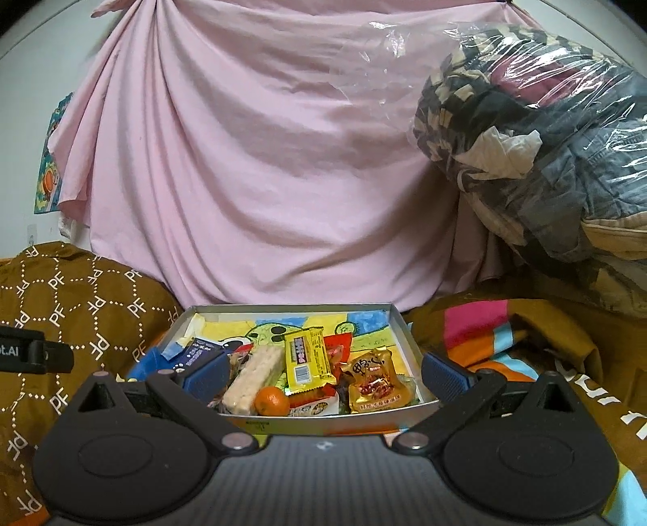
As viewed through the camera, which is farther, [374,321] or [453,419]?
[374,321]

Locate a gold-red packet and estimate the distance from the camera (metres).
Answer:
(375, 379), 0.310 metres

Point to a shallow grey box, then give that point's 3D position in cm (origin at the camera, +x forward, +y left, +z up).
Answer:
[402,342], at (42.2, -11.2, -9.0)

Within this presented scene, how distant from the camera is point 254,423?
0.264m

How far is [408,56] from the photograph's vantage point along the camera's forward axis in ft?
1.206

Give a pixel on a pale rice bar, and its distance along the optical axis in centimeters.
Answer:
(252, 374), 32.7 centimeters

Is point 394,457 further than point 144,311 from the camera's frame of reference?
No

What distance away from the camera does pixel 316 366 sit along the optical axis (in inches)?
13.23

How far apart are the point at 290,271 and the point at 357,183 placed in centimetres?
20.8

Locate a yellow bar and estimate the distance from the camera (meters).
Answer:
(309, 358), 0.350 meters

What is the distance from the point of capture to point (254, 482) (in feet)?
0.143

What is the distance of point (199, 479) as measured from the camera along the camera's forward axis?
0.042m

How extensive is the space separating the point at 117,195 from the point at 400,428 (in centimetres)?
63.9

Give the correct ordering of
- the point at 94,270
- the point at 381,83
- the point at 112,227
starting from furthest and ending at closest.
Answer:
the point at 112,227 → the point at 381,83 → the point at 94,270

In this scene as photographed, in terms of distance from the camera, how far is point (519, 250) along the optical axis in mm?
396

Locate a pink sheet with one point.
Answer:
(259,162)

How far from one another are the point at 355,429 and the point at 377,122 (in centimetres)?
52.6

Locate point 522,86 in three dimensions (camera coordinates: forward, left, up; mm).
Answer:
(239, -231, 228)

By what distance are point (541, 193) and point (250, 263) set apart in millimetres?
462

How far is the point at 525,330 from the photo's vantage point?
0.291 meters

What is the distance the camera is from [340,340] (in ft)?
1.309

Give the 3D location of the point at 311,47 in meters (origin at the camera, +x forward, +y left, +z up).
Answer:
(0.476, 0.028, 0.474)
